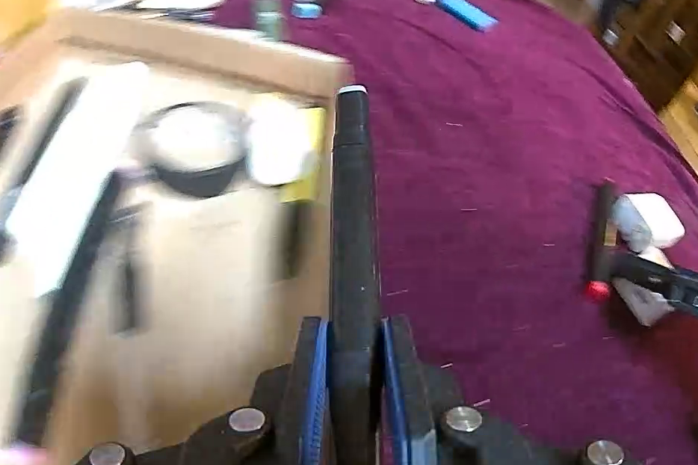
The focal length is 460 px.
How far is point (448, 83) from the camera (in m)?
0.404
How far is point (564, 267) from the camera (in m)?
0.289
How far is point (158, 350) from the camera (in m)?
0.169
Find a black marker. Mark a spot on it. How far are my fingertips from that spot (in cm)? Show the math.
Where the fingertips would meet: pixel (354, 328), depth ≈ 13.1 cm
Black marker: pixel (353, 214), depth ≈ 13.4 cm
Ahead = object depth - fingertip depth = 13.4 - 13.1 = 0.3 cm
Right of the fingertips ≈ 0.0 cm
Down from the fingertips ≈ -3.3 cm
Straight-line distance = sqrt(ahead^2 + right^2 + down^2) = sqrt(0.3^2 + 0.0^2 + (-3.3)^2) = 3.3 cm
